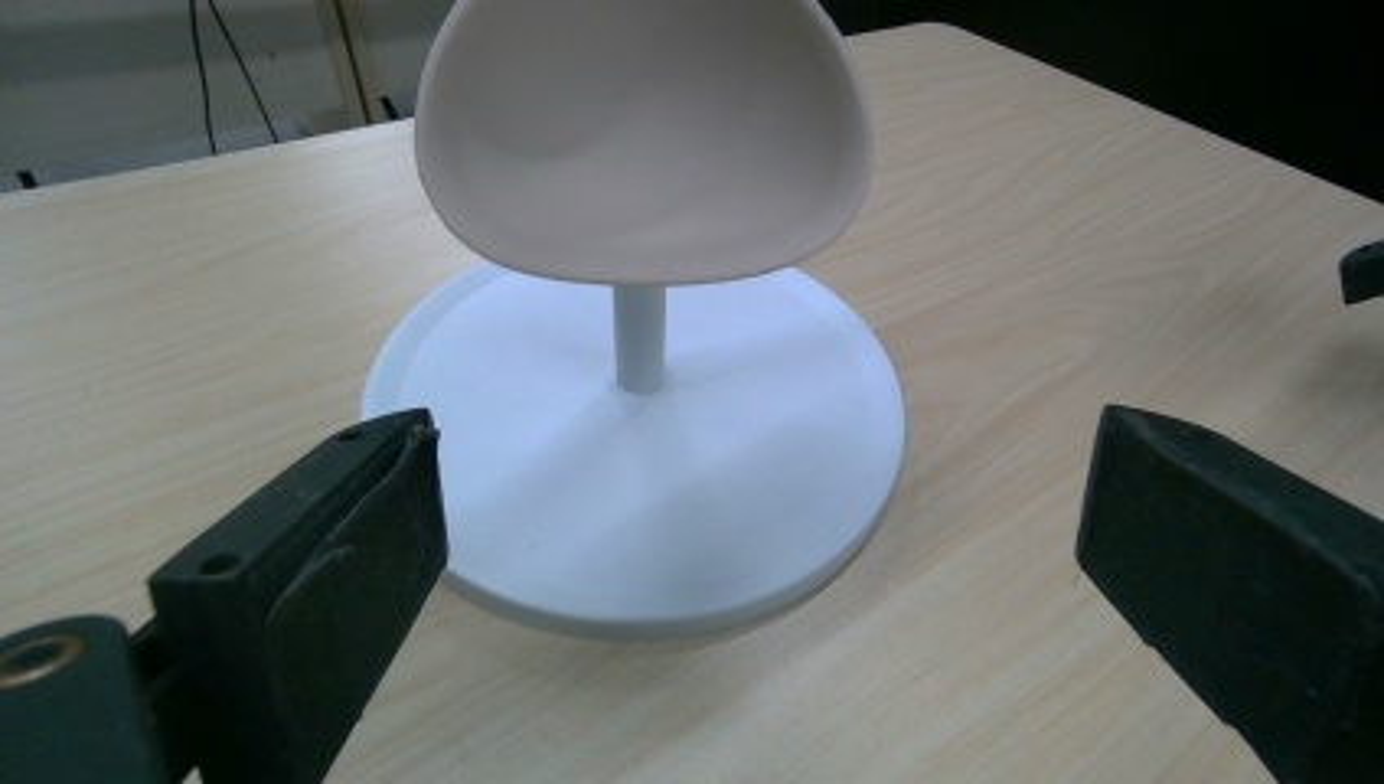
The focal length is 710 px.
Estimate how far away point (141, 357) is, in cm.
27.9
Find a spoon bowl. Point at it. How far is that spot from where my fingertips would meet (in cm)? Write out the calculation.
Where the fingertips would meet: pixel (756, 432), depth ≈ 11.2 cm
Spoon bowl: pixel (644, 138), depth ≈ 14.2 cm
Ahead = object depth - fingertip depth = 14.2 - 11.2 = 3.0 cm
Right of the fingertips ≈ -2.0 cm
Down from the fingertips ≈ -5.7 cm
Straight-line distance = √(ahead² + right² + down²) = √(3.0² + (-2.0)² + (-5.7)²) = 6.7 cm
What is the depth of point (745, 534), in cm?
22.8
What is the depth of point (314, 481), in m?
0.07
